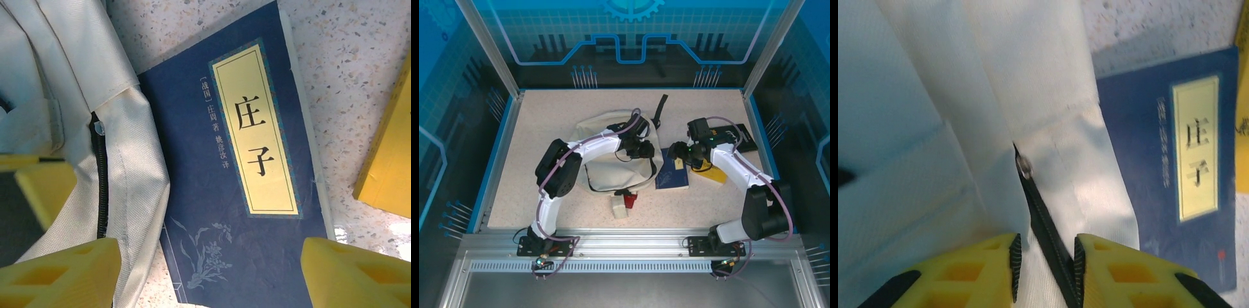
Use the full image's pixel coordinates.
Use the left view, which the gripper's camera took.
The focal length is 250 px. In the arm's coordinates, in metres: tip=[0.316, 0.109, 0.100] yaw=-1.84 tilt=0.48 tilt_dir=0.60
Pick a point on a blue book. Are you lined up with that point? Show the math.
Blue book: at (198, 212)
Spot straight below the gripper: (248, 198)
Gap right in the picture: about -0.038 m
Gap up in the picture: about -0.018 m
Picture right, in the arm's axes = (cos(yaw), sin(yaw)) = (cos(-1.84), sin(-1.84)) = (-0.266, -0.964)
Picture up, in the arm's axes = (-sin(yaw), cos(yaw)) = (0.964, -0.266)
Move = gap right * picture right + gap up * picture up = -0.038 * (-0.266, -0.964) + (-0.018) * (0.964, -0.266) = (-0.007, 0.041) m
Goal = tip + move = (0.316, 0.109) + (-0.007, 0.041) = (0.309, 0.150) m
Length of the move = sqrt((-0.007)^2 + 0.041^2) = 0.042 m
Lined up (within 0.02 m)? 0.042 >= 0.02, so no
